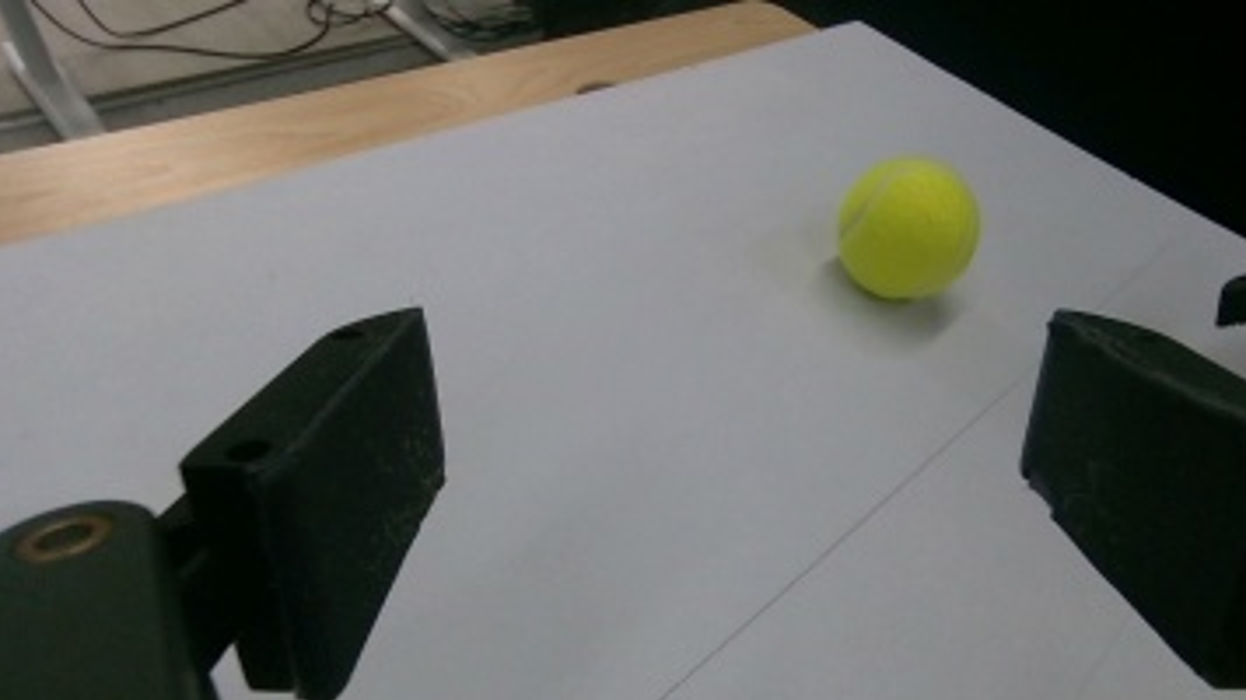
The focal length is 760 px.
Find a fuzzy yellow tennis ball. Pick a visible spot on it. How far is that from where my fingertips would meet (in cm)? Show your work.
Where the fingertips would meet: pixel (719, 387), depth ≈ 10.8 cm
Fuzzy yellow tennis ball: pixel (911, 211), depth ≈ 33.7 cm
Forward = object depth - fingertip depth = 33.7 - 10.8 = 22.9 cm
Right of the fingertips ≈ 9.6 cm
Down from the fingertips ≈ -8.8 cm
Distance = √(forward² + right² + down²) = √(22.9² + 9.6² + (-8.8)²) = 26.3 cm
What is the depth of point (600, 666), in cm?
23.1
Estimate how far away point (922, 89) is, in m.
0.572
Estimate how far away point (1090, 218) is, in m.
0.483
